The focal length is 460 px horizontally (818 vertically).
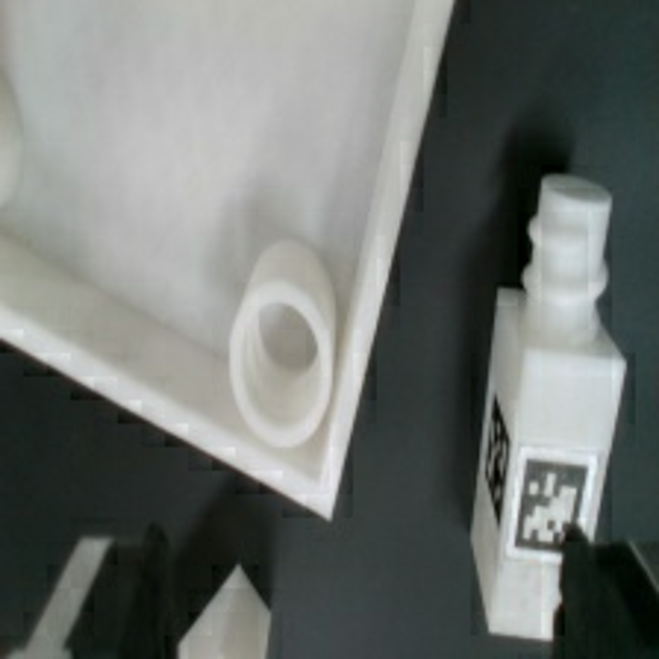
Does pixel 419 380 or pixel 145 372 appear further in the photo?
pixel 419 380

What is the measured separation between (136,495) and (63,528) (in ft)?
0.118

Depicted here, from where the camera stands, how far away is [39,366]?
0.185 metres

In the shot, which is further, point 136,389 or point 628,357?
point 628,357

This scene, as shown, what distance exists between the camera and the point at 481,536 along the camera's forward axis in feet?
0.602

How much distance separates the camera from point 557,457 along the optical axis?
0.152 metres

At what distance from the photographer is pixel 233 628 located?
18.8cm

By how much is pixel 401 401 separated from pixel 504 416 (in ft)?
0.129

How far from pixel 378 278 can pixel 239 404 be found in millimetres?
51

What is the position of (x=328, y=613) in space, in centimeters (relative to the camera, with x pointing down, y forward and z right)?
(7.3, 20.9, -0.3)

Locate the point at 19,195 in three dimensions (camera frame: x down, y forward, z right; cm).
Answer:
(-2.6, 16.6, -11.3)

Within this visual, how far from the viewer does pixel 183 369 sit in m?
0.164

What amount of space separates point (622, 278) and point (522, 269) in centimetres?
3.6

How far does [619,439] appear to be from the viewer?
184 mm

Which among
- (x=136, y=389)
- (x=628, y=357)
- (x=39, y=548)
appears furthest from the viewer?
(x=39, y=548)

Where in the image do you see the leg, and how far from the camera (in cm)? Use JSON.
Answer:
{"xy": [551, 398], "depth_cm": 14.8}

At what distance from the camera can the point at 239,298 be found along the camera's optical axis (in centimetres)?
17.1

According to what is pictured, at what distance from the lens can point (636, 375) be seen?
17.7 centimetres
